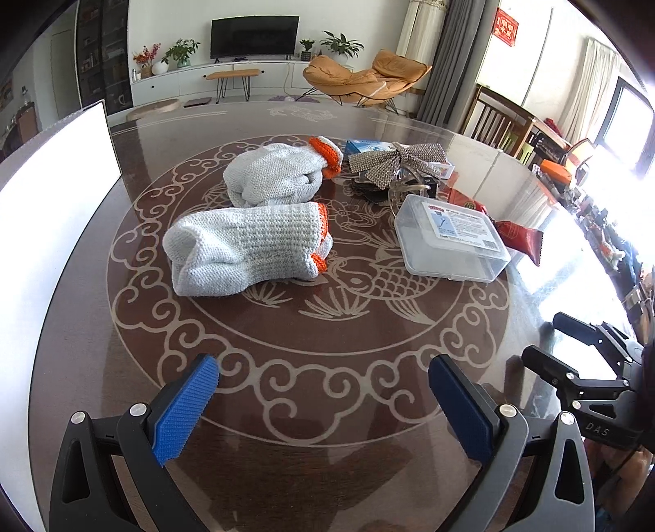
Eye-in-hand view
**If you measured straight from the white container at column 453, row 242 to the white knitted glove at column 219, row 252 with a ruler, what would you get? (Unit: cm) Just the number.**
16.3

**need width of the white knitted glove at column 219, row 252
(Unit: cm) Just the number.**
4.7

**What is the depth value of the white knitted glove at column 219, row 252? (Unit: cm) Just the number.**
12.6

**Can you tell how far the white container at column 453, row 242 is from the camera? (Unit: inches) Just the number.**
6.8

